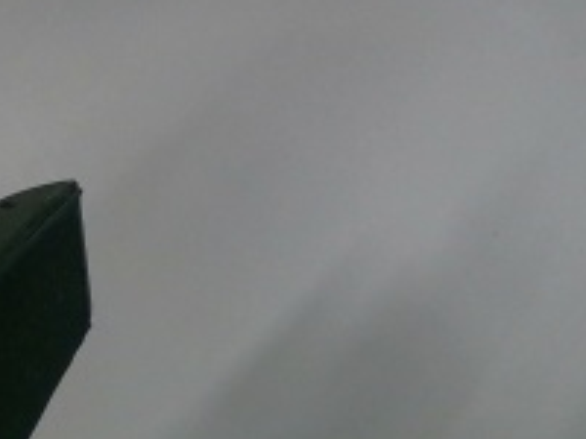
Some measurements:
Operator: Please identify which of the spot at (7, 106) and the spot at (543, 103) is nearest the camera. Format: JSON
Robot: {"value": "spot at (543, 103)"}
Operator: closer to camera: the spot at (168, 393) or the spot at (221, 86)? Format: JSON
Robot: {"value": "spot at (168, 393)"}
Operator: Please determine how far apart the spot at (54, 332) and the spot at (303, 51) are. Report lengths in mm. Format: JSON
Robot: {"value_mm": 121}
Operator: Checking: how far is the spot at (303, 51) from my camera right now? Report lengths in mm. Format: JSON
Robot: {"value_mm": 183}
Operator: From where this photo was taken, how far away is the spot at (285, 112)? Report lengths in mm. Format: JSON
Robot: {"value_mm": 174}
Operator: Based on this photo, what's the distance between the spot at (221, 86) and the spot at (285, 112)? Report lengths in mm. Format: JSON
Robot: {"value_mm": 22}
